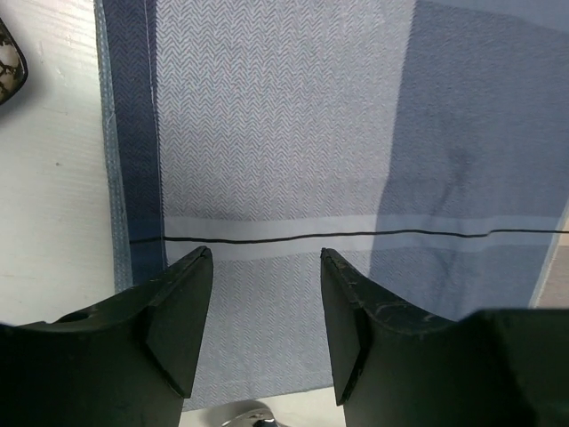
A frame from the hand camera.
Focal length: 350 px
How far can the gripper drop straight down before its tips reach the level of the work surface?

about 8.4 cm

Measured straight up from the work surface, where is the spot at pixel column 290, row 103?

about 0.0 cm

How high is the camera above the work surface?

about 21.5 cm

